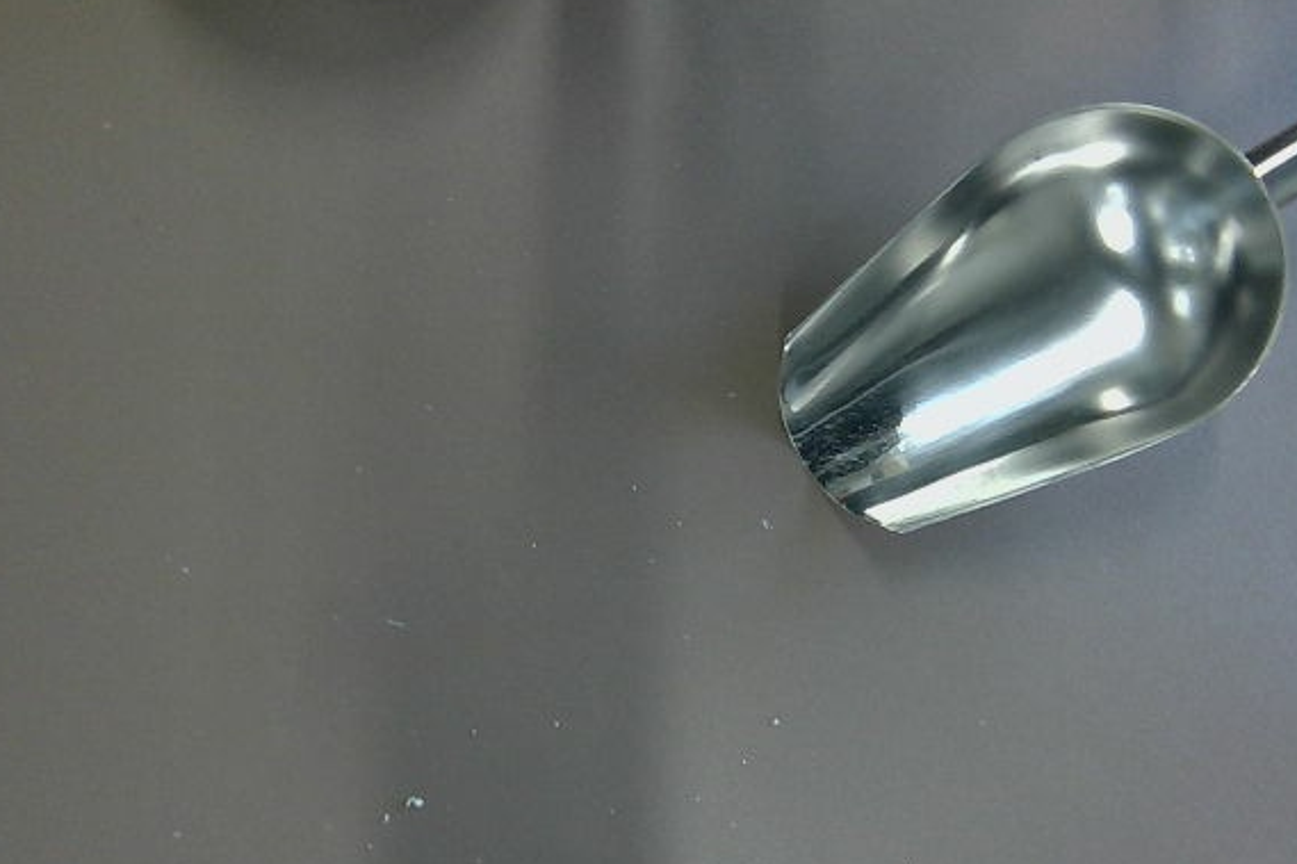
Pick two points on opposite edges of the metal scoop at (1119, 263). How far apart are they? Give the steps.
Physical size ≈ 9.5 cm
Edge pixels: (1055, 120), (1191, 424)
Size in the image = √((1191 − 1055)² + (424 − 120)²) = 333 px
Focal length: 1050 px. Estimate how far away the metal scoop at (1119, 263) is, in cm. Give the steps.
Depth = focal length × physical size ÷ size in the image = 1050 × 9.5 ÷ 333 = 30.0 cm
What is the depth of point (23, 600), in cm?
34.7
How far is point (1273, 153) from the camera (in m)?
0.293
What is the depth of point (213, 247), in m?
0.350
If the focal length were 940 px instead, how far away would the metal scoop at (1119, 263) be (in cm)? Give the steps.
Depth = focal length × physical size ÷ size in the image = 940 × 9.5 ÷ 333 = 26.8 cm
